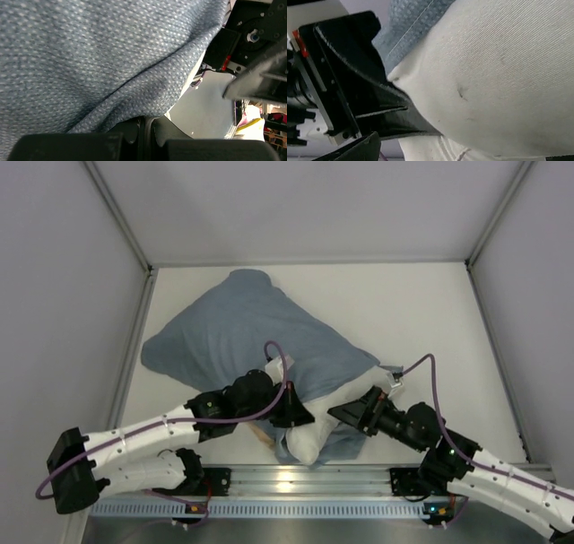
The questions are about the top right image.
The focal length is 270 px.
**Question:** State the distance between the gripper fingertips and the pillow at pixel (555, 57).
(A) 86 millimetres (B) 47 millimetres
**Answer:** A

